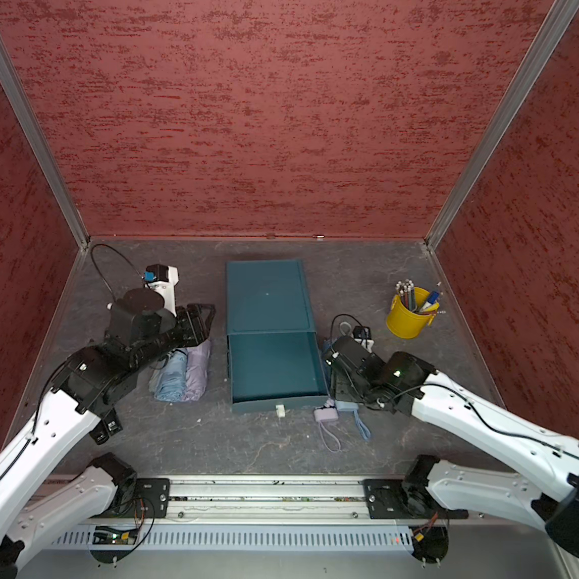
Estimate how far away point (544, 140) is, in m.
0.815
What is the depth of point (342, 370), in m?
0.616
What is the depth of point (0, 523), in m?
0.398
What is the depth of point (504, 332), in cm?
93.6
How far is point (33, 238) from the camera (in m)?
0.986
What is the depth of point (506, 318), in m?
0.927
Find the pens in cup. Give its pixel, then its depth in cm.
(406, 288), 89.4 cm
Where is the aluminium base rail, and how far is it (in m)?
(147, 503), 0.742 m
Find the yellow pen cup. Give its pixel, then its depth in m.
(406, 323), 0.951 m
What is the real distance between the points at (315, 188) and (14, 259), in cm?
84.4
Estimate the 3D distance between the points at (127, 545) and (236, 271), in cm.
59.5
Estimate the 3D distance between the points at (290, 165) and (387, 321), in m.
0.524
